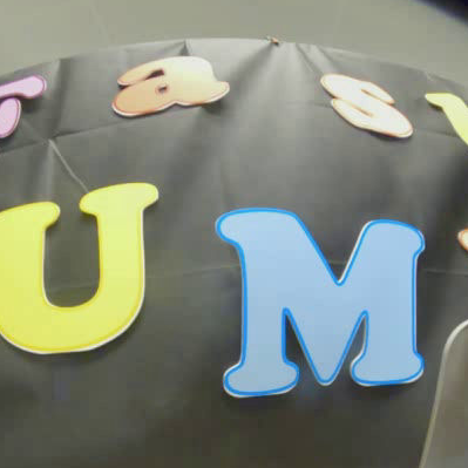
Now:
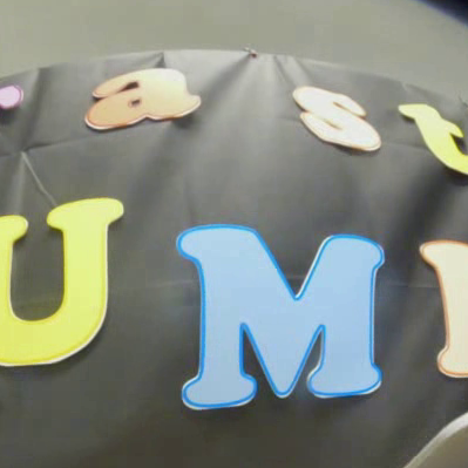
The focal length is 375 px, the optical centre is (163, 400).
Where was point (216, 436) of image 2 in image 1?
[258, 425]
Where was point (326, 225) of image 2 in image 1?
[365, 210]
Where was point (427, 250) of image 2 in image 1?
[465, 237]
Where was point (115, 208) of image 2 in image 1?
[150, 192]
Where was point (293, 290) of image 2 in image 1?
[335, 275]
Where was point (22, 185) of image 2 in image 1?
[52, 172]
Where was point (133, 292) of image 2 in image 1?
[170, 277]
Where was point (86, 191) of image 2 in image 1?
[118, 177]
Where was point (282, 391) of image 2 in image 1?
[324, 378]
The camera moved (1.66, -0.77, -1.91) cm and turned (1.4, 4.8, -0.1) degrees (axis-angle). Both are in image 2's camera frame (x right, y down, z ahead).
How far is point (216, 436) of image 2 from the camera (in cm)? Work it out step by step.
Match in image 1: (258, 425)
Lens distortion: too large to triangulate
Estimated depth ~ 64.4 cm
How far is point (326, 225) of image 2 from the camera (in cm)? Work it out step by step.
Match in image 1: (365, 210)
Lens distortion: too large to triangulate
Estimated depth ~ 60.4 cm
